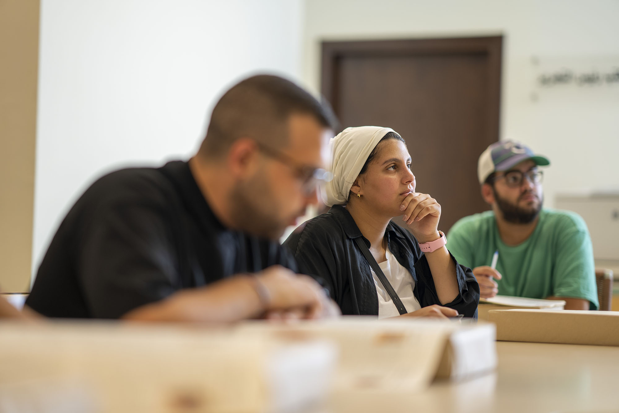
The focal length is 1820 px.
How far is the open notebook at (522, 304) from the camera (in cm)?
550.7
